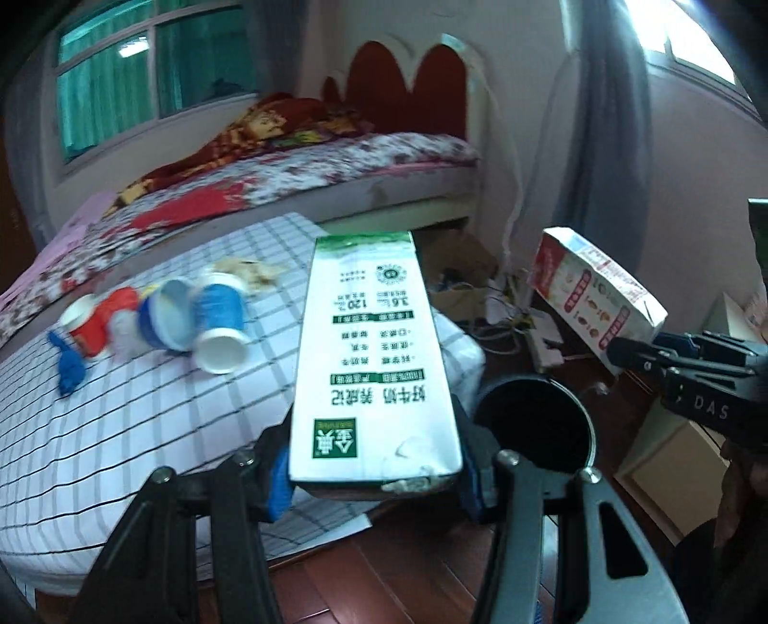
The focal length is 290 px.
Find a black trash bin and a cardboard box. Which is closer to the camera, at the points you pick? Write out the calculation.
Black trash bin: pixel (534, 416), depth ≈ 50.3 cm
Cardboard box: pixel (374, 425), depth ≈ 8.8 cm
Depths: 8.8 < 50.3
Closer to the camera: cardboard box
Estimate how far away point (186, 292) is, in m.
0.280
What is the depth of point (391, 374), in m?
0.099
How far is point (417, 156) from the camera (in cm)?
79.2
